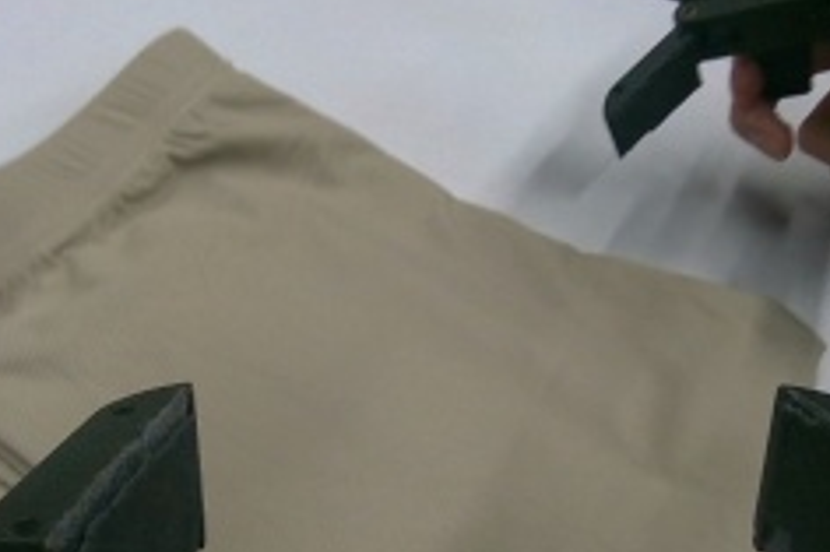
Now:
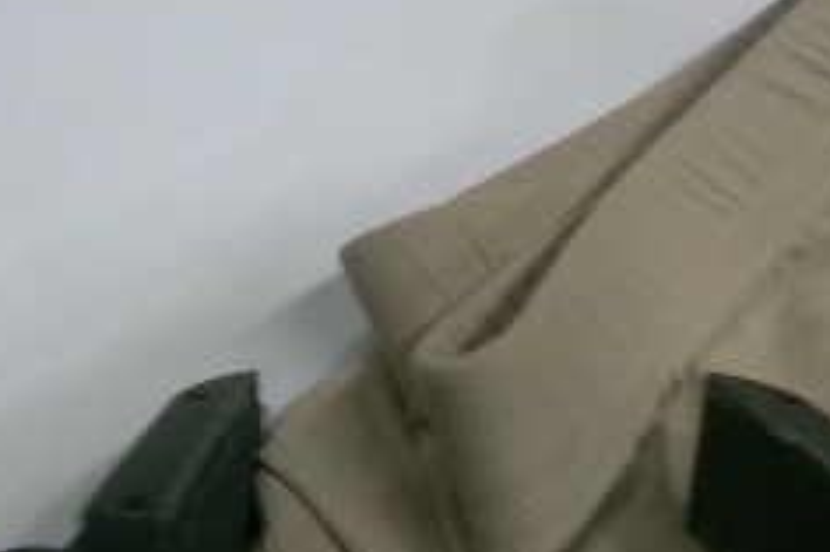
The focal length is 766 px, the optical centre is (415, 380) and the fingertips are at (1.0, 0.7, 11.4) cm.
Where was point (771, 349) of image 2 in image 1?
[121, 249]
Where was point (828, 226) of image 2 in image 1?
[142, 182]
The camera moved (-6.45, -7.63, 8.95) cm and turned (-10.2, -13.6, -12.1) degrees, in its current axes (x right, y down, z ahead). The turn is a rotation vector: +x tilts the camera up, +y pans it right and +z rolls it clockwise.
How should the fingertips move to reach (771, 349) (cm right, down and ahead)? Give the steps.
In image 1: (121, 249)
Lens distortion: small
With the camera's turn undone = (121, 249) rotated by (10.2, 13.6, 12.1) degrees = (352, 74)
Disparity in x = 352 - 771 = -419 px
Pixels from centre = 352 - 415 = -63 px
Depth = (focal length * move right - pixels from centre * move ahead) / disparity = (766 * (-6.45) - (-63) * 8.95) / (-419) = (-4940.7 - (-563.85)) / (-419) = -4376.85 / (-419) = 10.4 cm
Right of the camera = (x - centre x) * depth / focal length = (771 - 415) * 10.4 / 766 = 4.8 cm
Down from the camera = (y - centre y) * depth / focal length = (349 - 380) * 10.4 / 766 = -0.4 cm
Offset = (right, down, depth) - fingertips = (4.8, -0.4, 10.4) - (1.0, 0.7, 11.4) = (3.8, -1.1, -1.0) cm
Would the fingertips close on that exact spot? maybe
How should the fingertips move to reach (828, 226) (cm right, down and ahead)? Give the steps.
In image 1: (142, 182)
Lens distortion: small
With the camera's turn undone = (142, 182) rotated by (10.2, 13.6, 12.1) degrees = (384, 6)
Disparity in x = 384 - 828 = -444 px
Pixels from centre = 384 - 415 = -31 px
Depth = (focal length * move right - pixels from centre * move ahead) / disparity = (766 * (-6.45) - (-31) * 8.95) / (-444) = (-4940.7 - (-277.45)) / (-444) = -4663.25 / (-444) = 10.5 cm
Right of the camera = (x - centre x) * depth / focal length = (828 - 415) * 10.5 / 766 = 5.7 cm
Down from the camera = (y - centre y) * depth / focal length = (226 - 380) * 10.5 / 766 = -2.1 cm
Offset = (right, down, depth) - fingertips = (5.7, -2.1, 10.5) - (1.0, 0.7, 11.4) = (4.7, -2.8, -0.9) cm
Would the fingertips close on that exact spot? no
